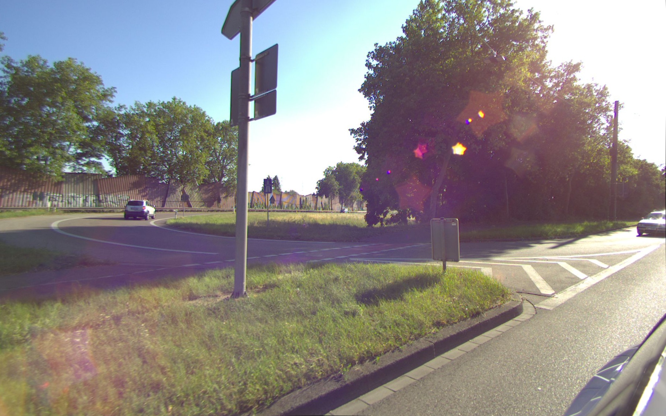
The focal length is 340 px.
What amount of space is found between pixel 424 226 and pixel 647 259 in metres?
13.3

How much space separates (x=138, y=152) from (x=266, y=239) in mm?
42264

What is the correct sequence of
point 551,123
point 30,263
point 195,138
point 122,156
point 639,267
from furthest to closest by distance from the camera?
point 195,138, point 122,156, point 551,123, point 639,267, point 30,263

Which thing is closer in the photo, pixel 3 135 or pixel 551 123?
pixel 551 123

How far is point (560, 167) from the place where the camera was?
2959cm

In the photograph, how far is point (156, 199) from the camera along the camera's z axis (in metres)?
51.3

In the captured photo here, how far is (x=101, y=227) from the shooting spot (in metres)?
19.4

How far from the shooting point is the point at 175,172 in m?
53.1

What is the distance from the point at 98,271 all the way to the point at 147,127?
4373cm

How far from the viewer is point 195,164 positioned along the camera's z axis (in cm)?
5465

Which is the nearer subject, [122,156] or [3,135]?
[3,135]

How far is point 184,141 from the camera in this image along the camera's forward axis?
5673 centimetres

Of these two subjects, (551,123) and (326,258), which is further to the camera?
(551,123)

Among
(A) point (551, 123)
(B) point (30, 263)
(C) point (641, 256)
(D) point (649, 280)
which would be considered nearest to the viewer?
(D) point (649, 280)

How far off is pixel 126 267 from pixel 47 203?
39.6m

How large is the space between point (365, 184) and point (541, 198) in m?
17.8

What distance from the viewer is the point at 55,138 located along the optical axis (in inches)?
1452

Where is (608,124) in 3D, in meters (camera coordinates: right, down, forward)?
(30.62, -8.37, 37.70)

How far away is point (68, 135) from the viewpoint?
127ft

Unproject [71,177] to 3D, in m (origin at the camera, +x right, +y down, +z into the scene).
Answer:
(-30.10, -2.97, 40.28)

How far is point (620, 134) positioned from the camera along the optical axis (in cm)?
3357

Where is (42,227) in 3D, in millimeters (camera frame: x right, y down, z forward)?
(-14623, 1166, 17617)

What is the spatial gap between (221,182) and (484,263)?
204 ft
